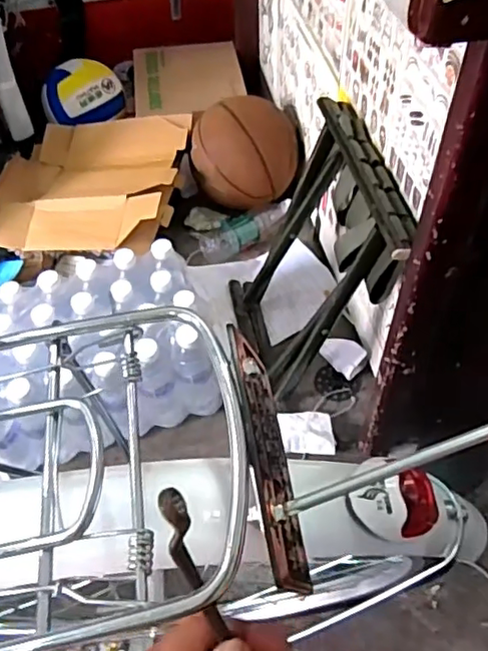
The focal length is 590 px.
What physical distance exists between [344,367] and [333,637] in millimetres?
415

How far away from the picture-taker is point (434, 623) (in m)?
0.817

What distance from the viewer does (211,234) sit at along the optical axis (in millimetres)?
1225

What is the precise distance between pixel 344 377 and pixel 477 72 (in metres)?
0.669

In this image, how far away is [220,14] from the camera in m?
1.564

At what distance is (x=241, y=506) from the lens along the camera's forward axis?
0.829 ft

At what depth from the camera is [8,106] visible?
1.281 m

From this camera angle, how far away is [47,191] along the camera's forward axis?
119.3cm

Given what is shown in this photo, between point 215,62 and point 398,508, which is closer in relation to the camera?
point 398,508

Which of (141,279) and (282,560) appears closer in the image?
(282,560)

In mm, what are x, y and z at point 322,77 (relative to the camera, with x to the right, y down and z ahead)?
(136, -431, 1009)

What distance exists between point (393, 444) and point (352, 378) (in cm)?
13.1

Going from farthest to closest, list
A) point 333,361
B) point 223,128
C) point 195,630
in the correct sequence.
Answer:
point 223,128 → point 333,361 → point 195,630

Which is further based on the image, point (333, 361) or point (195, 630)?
point (333, 361)

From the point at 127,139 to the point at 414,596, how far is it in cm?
100.2

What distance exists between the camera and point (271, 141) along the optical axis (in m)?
1.170

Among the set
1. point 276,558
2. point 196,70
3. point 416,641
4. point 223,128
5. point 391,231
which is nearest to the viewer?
point 276,558

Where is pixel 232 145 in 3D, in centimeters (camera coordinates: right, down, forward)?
(-2.2, -35.9, 116.2)

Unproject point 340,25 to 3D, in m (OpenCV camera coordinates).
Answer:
(0.143, -0.446, 0.860)

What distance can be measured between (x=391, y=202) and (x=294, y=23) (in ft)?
1.887

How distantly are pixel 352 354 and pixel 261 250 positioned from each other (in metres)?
0.334

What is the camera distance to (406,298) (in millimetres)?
650

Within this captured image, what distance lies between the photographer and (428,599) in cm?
82.9
